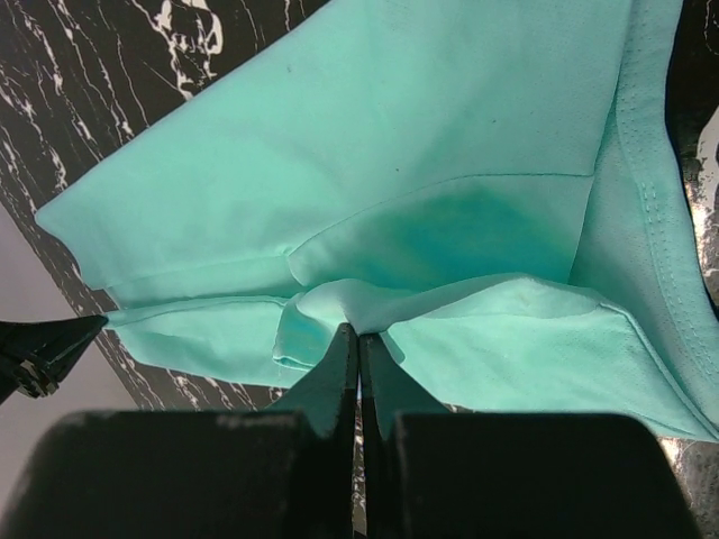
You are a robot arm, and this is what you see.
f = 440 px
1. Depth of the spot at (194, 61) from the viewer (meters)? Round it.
approx. 0.25 m
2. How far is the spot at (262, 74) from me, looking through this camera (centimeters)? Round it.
approx. 23 cm
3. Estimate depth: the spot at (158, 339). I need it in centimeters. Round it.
approx. 46 cm
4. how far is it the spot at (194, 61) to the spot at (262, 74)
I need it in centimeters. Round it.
approx. 6 cm
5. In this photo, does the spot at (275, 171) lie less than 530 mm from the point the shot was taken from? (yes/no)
yes
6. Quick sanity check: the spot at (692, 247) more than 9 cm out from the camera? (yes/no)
yes
